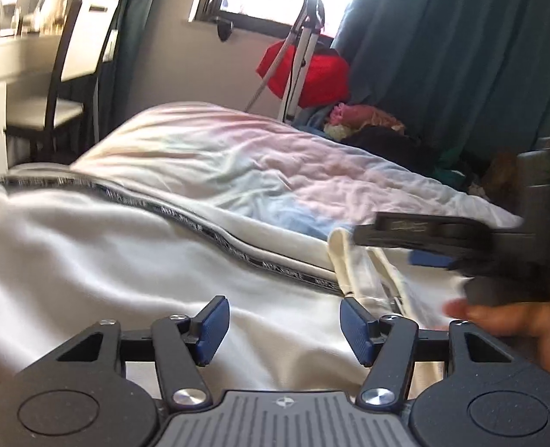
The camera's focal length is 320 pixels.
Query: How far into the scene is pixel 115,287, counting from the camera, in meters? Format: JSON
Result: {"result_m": 0.191}
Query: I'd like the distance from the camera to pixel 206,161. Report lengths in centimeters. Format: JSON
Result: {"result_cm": 45.8}
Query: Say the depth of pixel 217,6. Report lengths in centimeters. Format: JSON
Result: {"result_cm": 150.1}
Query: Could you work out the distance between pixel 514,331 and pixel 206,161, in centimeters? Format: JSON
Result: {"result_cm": 42.5}
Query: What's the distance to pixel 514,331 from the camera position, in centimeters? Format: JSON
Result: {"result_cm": 15.0}
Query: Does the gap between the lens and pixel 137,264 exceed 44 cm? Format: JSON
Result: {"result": false}
